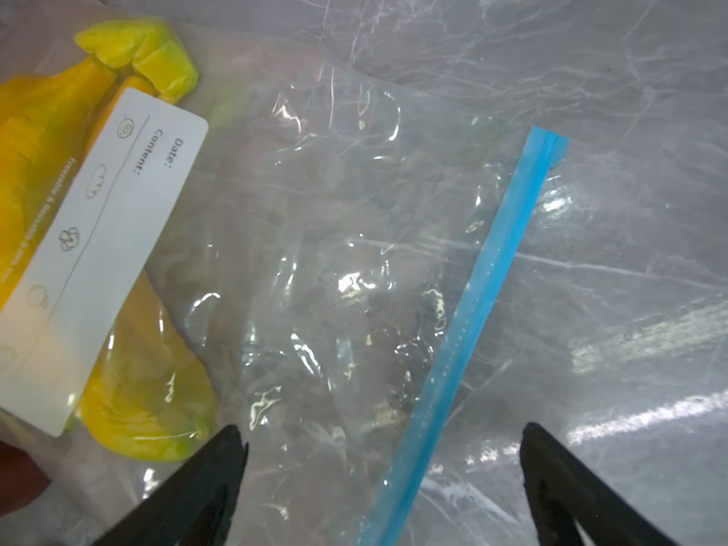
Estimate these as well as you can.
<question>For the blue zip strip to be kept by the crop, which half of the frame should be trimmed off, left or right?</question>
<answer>left</answer>
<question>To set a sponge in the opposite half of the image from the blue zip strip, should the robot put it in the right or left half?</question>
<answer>left</answer>
